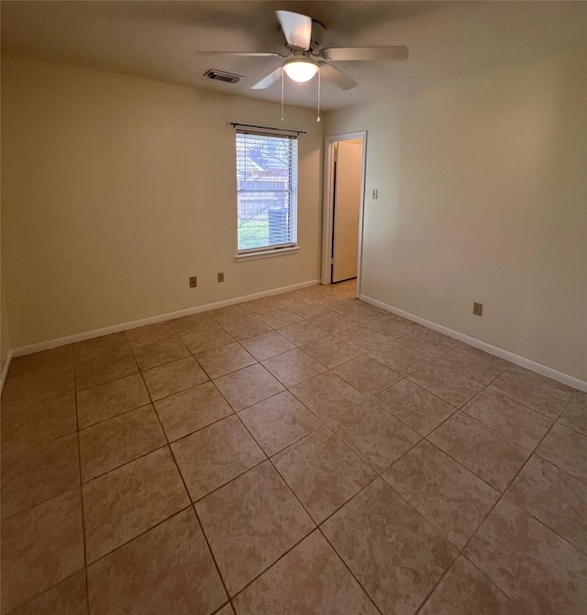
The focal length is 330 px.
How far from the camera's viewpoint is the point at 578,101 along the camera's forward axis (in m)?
2.27

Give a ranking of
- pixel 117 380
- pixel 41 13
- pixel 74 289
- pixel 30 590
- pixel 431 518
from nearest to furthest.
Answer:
pixel 30 590 → pixel 431 518 → pixel 41 13 → pixel 117 380 → pixel 74 289

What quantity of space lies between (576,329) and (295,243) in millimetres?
3130

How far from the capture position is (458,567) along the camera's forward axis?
131 centimetres

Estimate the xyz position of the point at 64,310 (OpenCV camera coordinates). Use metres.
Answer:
(-2.12, 0.03, 3.09)

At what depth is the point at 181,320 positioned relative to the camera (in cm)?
373

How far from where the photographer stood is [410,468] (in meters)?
1.77

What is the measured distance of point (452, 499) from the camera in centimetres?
160

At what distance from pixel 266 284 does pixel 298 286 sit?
0.55 m

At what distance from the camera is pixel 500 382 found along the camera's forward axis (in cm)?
259

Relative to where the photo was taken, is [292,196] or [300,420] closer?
[300,420]

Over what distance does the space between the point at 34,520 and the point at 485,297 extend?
3.44 metres

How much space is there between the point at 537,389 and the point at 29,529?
3.16m

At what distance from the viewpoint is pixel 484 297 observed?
3.04 metres

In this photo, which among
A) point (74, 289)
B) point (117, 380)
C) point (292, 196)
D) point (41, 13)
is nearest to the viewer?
point (41, 13)

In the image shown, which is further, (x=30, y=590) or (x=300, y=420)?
(x=300, y=420)

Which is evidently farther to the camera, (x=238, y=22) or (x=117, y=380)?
(x=117, y=380)

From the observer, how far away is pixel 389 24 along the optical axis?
76.9 inches

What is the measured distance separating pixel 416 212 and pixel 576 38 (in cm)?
164

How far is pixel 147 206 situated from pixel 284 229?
69.6 inches

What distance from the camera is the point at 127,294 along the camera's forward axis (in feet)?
11.2

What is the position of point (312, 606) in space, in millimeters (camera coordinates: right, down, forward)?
(67, 1057, 1185)

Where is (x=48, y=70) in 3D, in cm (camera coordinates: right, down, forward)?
(-193, -186, 263)
